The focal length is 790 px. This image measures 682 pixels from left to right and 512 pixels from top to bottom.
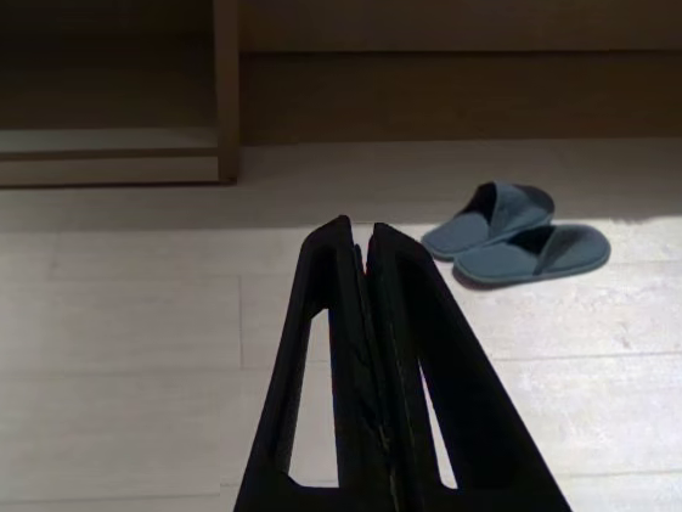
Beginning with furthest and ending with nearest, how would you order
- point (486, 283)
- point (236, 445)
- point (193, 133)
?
point (193, 133) → point (486, 283) → point (236, 445)

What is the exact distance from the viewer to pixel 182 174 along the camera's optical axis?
1359 mm

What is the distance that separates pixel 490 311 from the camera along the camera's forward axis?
1170 mm

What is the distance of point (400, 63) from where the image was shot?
1.790 meters

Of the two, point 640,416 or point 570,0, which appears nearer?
point 640,416

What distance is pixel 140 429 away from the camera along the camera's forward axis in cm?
95.8

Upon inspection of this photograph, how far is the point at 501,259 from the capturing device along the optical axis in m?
1.256

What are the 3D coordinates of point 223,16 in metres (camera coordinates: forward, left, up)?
(1.199, 0.181, 0.364)

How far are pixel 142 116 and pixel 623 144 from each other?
3.025ft

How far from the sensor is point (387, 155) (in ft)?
4.879

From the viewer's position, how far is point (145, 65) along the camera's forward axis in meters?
1.546

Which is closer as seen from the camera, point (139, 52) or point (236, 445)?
point (236, 445)

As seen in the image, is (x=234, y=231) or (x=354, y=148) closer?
(x=234, y=231)

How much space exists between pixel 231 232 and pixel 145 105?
336 mm

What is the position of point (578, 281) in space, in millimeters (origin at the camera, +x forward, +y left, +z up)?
(1241, -366, -40)

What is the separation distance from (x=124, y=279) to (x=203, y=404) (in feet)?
0.927

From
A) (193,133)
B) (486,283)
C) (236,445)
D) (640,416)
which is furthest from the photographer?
(193,133)

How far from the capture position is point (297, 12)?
174.4cm

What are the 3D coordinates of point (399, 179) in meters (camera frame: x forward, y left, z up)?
(1.431, -0.103, 0.137)

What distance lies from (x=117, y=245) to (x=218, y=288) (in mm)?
197

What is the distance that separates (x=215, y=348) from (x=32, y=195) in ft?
1.615

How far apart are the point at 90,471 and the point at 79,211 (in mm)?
538

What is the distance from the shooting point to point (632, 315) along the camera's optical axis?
3.890ft
